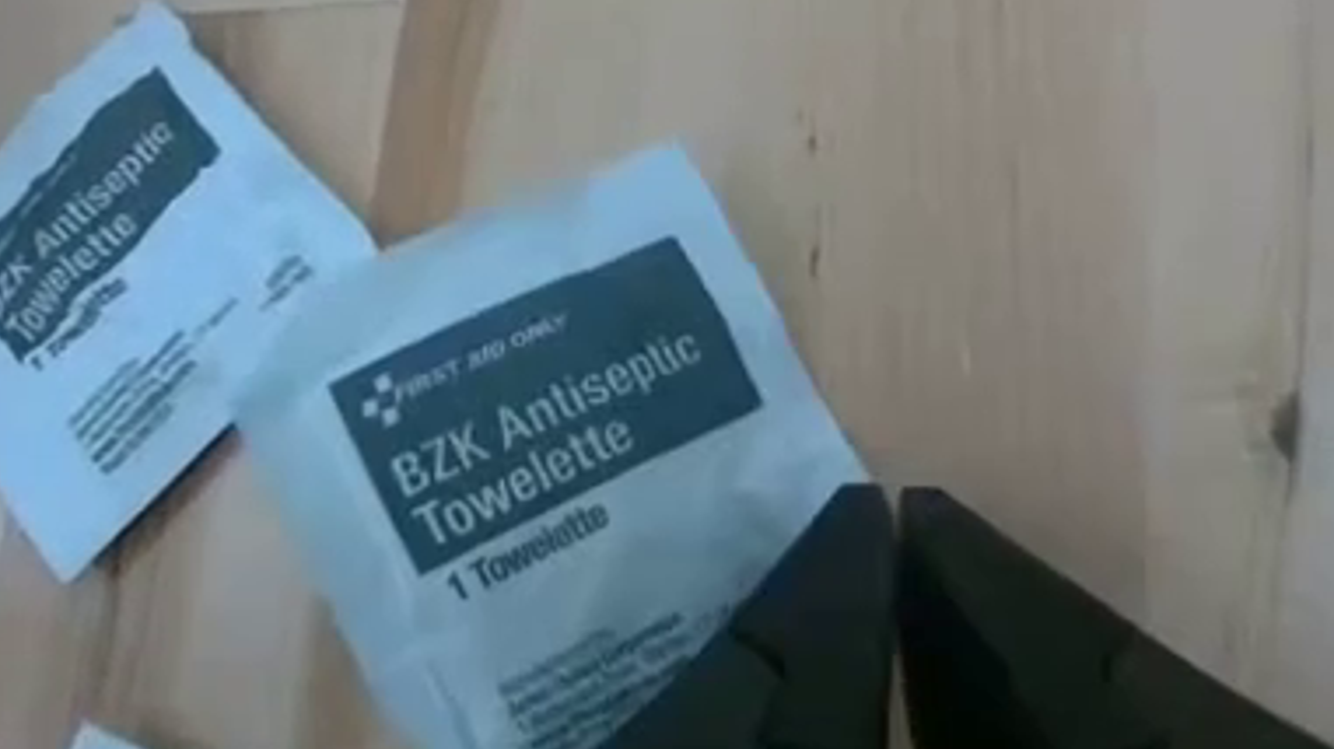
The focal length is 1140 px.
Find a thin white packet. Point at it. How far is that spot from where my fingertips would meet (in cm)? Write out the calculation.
Where the fingertips would meet: pixel (903, 531), depth ~ 10.9 cm
Thin white packet: pixel (547, 439), depth ~ 10.9 cm
Forward = object depth - fingertip depth = 10.9 - 10.9 = 0.0 cm
Right of the fingertips ~ -3.4 cm
Down from the fingertips ~ -0.9 cm
Distance = sqrt(forward**2 + right**2 + down**2) = sqrt(0.0**2 + (-3.4)**2 + (-0.9)**2) = 3.5 cm
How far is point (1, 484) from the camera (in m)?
0.131
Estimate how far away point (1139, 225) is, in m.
0.107
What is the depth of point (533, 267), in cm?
11.2
